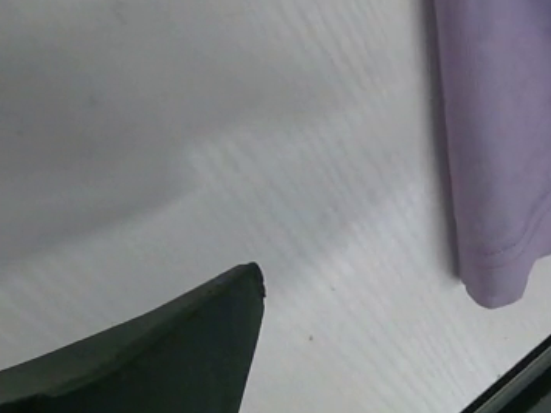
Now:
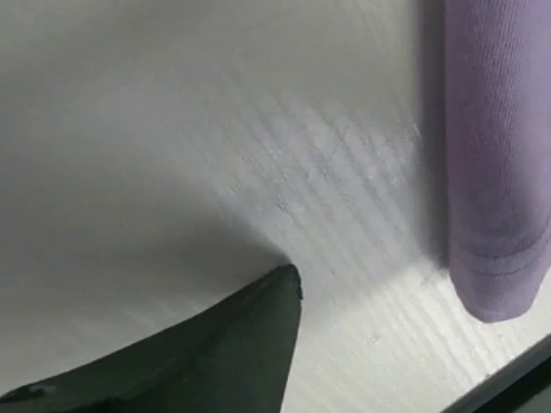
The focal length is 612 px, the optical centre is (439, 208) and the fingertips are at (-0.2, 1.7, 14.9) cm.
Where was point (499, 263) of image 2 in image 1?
[495, 258]
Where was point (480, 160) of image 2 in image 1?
[475, 183]
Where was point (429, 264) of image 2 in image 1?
[444, 273]
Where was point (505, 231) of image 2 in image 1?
[498, 232]
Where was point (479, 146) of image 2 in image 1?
[473, 174]
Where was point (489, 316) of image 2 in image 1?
[493, 302]
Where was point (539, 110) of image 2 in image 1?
[511, 148]
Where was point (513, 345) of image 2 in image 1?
[516, 348]
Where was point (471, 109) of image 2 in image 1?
[465, 148]
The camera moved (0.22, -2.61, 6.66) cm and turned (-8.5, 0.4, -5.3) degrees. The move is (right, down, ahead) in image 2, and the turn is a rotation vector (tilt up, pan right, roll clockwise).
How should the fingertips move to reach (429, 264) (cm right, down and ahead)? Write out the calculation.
Same point in image 1: (444, 273)
Lens distortion: small
Corrected for the turn = (444, 273) rotated by (8.5, -0.4, 5.3) degrees = (438, 182)
Shift in y = 182 - 264 = -82 px
Pixels from centre = 182 - 208 = -26 px
Depth = (focal length * move down - pixels from centre * move ahead) / shift = (612 * (-2.61) - (-26) * 6.66) / (-82) = (-1597.32 - (-173.16)) / (-82) = -1424.16 / (-82) = 17.4 cm
Right of the camera = (x - centre x) * depth / focal length = (429 - 439) * 17.4 / 612 = -0.3 cm
Down from the camera = (y - centre y) * depth / focal length = (264 - 208) * 17.4 / 612 = 1.6 cm
Offset = (right, down, depth) - fingertips = (-0.3, 1.6, 17.4) - (-0.2, 1.7, 14.9) = (-0.1, -0.1, 2.5) cm
Between the fingers? no
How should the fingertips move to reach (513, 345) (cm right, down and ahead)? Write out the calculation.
Same point in image 1: (516, 348)
Lens distortion: small
Corrected for the turn = (516, 348) rotated by (8.5, -0.4, 5.3) degrees = (501, 261)
Shift in y = 261 - 345 = -84 px
Pixels from centre = 261 - 208 = 53 px
Depth = (focal length * move down - pixels from centre * move ahead) / shift = (612 * (-2.61) - 53 * 6.66) / (-84) = (-1597.32 - 352.98) / (-84) = -1950.3 / (-84) = 23.2 cm
Right of the camera = (x - centre x) * depth / focal length = (513 - 439) * 23.2 / 612 = 2.8 cm
Down from the camera = (y - centre y) * depth / focal length = (345 - 208) * 23.2 / 612 = 5.2 cm
Offset = (right, down, depth) - fingertips = (2.8, 5.2, 23.2) - (-0.2, 1.7, 14.9) = (3.0, 3.5, 8.3) cm
Between the fingers? no
